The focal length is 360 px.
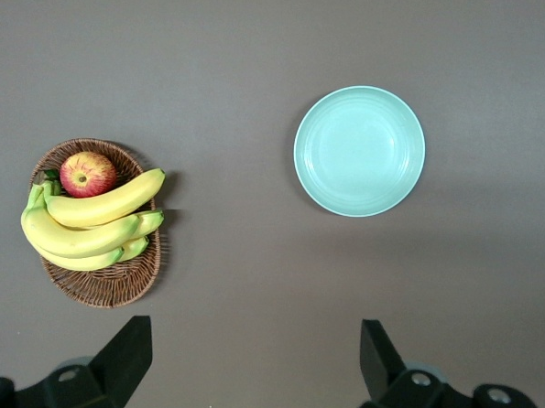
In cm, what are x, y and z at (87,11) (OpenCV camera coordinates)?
(-28.6, -29.8, 55.1)

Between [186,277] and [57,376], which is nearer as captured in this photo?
[57,376]

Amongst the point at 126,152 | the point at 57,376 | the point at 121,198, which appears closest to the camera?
the point at 57,376

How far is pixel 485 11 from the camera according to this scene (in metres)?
0.521

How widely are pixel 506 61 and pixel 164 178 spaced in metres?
0.549

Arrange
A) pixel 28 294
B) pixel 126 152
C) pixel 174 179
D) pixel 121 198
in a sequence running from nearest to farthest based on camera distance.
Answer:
pixel 121 198 < pixel 126 152 < pixel 174 179 < pixel 28 294

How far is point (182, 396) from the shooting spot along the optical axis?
64.6cm

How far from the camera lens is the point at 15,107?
58.0 cm

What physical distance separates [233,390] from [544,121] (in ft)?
2.254

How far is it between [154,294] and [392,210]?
42.8 centimetres

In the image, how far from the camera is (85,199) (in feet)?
1.702

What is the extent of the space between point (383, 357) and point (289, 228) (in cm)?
46.9

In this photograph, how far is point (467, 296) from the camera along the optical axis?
58.9 centimetres

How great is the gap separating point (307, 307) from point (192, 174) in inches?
11.67

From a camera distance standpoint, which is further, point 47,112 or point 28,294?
point 28,294

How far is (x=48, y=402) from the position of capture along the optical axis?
0.095 meters

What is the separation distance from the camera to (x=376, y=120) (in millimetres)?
548

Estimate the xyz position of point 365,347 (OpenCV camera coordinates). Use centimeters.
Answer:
(3.7, 5.7, 13.9)

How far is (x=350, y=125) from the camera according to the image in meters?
0.552

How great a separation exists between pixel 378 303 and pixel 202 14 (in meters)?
0.545

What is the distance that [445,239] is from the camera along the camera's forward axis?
0.576 metres

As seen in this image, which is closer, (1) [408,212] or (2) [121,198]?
(2) [121,198]

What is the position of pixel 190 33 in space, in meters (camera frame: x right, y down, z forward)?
(-0.126, -0.264, 0.548)
